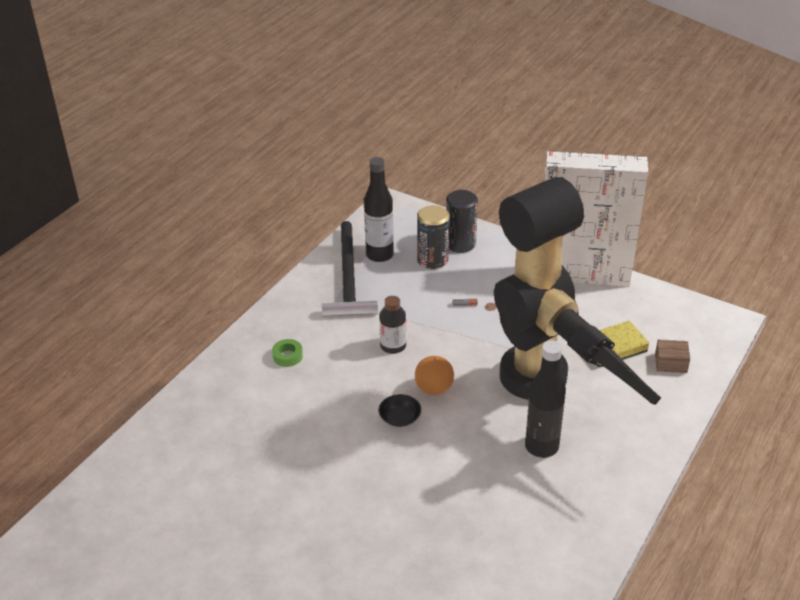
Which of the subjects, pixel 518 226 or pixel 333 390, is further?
pixel 333 390

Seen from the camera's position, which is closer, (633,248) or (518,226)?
(518,226)

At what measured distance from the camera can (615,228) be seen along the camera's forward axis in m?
2.137

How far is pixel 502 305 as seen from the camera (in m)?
1.886

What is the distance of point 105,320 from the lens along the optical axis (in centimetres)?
328.5

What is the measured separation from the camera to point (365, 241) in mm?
2290

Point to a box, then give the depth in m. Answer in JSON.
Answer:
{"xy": [604, 214], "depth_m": 2.119}

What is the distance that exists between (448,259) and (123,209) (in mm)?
1780

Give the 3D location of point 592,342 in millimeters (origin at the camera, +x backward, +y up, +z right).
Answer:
(-1778, -69, 312)

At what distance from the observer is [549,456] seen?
1.880m

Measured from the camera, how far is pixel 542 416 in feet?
5.958

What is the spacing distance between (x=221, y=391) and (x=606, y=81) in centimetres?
279.9

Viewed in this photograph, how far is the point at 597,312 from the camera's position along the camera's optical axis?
2.168 m

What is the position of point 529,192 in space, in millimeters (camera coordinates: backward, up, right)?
(-1772, 174, 209)

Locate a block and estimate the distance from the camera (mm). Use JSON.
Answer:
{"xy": [672, 356], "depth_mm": 2016}

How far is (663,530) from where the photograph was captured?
104.98 inches

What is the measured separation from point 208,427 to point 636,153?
2448mm

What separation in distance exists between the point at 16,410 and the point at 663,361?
183.3cm
